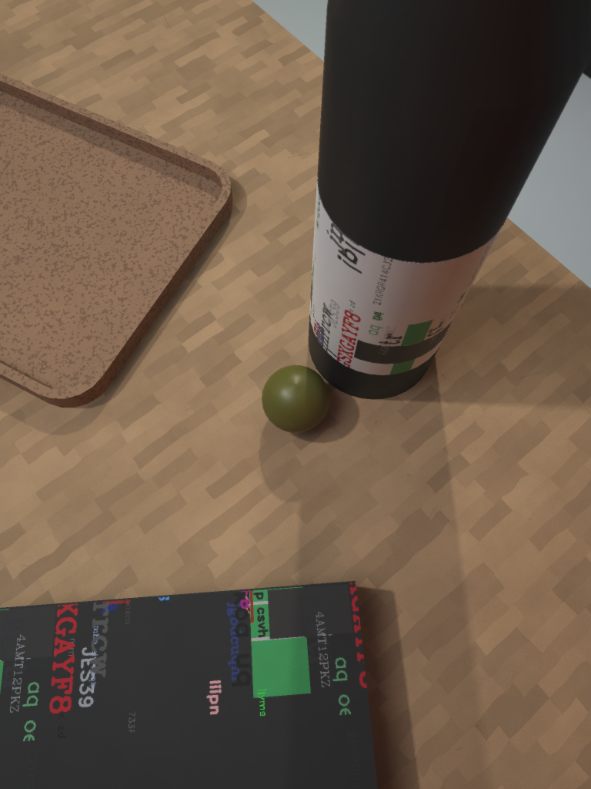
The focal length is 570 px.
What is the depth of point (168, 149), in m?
0.448
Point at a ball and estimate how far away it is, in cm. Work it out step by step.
Pixel: (295, 398)
Endpoints: (271, 375), (319, 422)
Span in the image = √((319 − 271)² + (422 − 375)²) = 67 px
True span ≈ 4.1 cm
Depth = focal length × true span ÷ span in the image = 570 × 4.1 ÷ 67 = 34.9 cm
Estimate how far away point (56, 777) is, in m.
0.273
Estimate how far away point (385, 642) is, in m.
0.329
